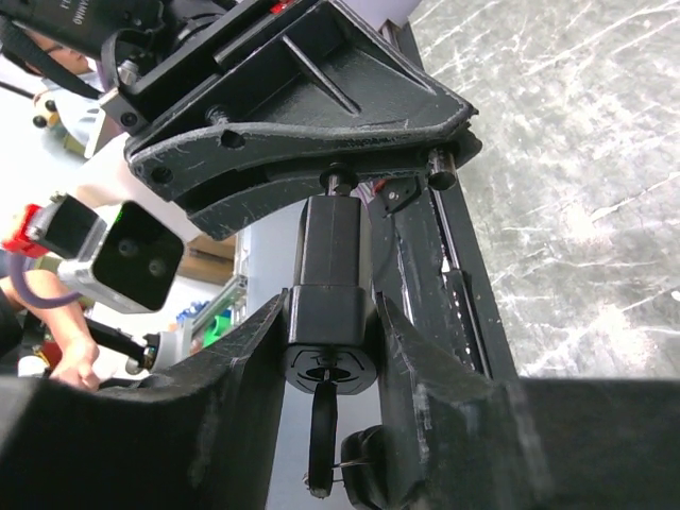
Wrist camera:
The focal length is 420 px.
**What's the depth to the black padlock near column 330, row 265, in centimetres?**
11.4 cm

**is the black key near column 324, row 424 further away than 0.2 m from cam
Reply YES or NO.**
NO

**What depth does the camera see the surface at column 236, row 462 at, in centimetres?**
8.0 cm

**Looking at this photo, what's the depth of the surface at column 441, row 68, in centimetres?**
58.1 cm

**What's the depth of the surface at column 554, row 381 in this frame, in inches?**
1.3 in

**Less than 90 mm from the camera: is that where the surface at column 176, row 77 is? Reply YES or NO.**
NO

